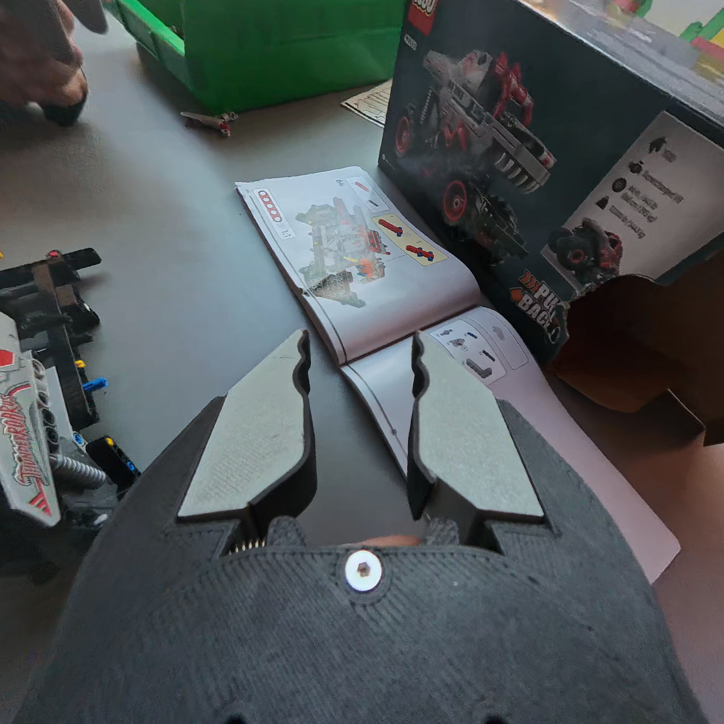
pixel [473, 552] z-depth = 2.1 in
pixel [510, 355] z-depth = 8.4 in
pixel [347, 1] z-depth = 12.1 in
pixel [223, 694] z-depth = 1.5 in
